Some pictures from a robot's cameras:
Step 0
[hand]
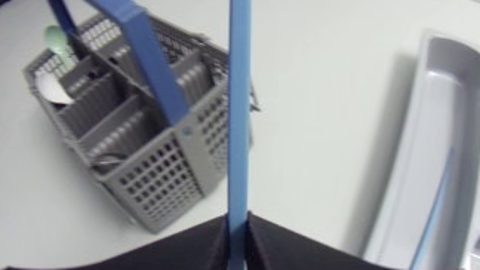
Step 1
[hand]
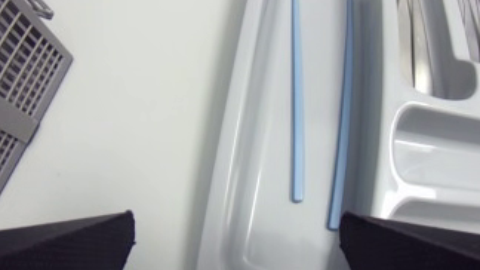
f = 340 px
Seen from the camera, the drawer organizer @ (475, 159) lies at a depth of 0.183 metres.
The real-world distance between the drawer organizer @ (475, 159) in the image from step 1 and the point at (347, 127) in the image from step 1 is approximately 0.092 metres.
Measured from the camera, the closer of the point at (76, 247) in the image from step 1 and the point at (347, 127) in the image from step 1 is the point at (76, 247) in the image from step 1.
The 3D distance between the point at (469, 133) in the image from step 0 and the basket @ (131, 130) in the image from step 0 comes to 0.352 metres.
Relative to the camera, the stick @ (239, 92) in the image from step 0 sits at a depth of 0.095 metres.
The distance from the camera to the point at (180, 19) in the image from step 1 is 0.254 metres.
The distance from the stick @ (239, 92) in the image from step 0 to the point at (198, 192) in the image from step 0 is 0.232 metres.
